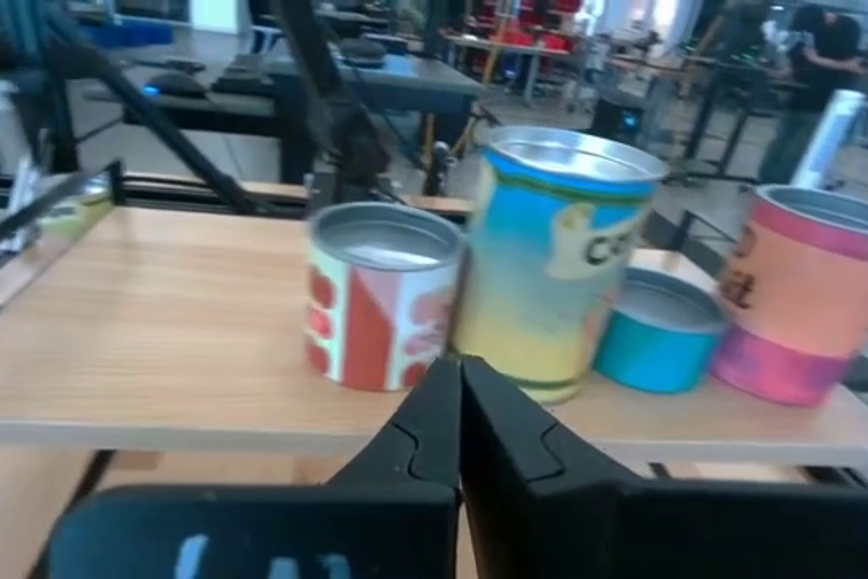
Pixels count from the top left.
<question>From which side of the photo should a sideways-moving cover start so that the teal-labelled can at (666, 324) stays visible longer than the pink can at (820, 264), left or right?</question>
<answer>right</answer>
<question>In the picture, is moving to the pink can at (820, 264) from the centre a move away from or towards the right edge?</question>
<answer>towards</answer>
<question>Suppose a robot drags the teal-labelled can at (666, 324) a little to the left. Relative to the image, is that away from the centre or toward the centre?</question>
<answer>toward the centre</answer>
